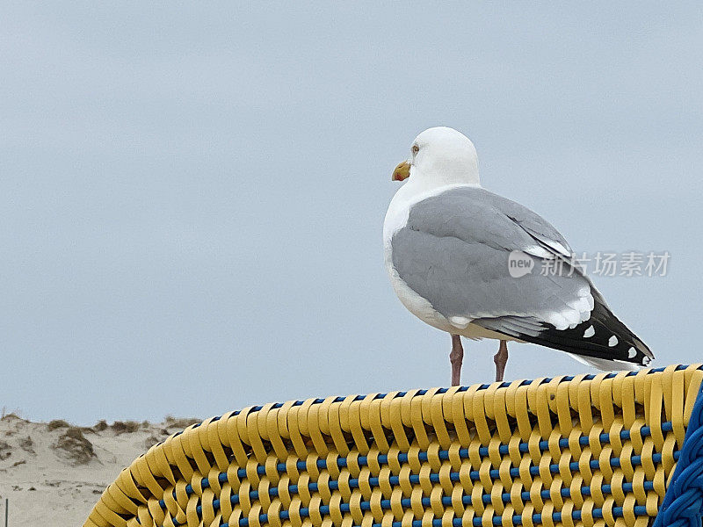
the seagull @ (x=491, y=266) distance from lens = 2.2 m
the seagull @ (x=491, y=266)_width = 0.2 m
